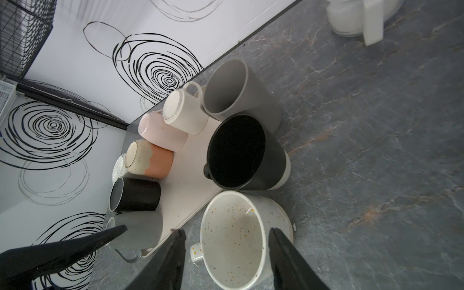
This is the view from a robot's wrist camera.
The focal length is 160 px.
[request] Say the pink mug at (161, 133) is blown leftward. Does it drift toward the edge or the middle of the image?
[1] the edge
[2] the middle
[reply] 1
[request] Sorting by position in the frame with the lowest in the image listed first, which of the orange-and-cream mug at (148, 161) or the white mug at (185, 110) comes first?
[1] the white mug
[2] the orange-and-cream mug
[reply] 2
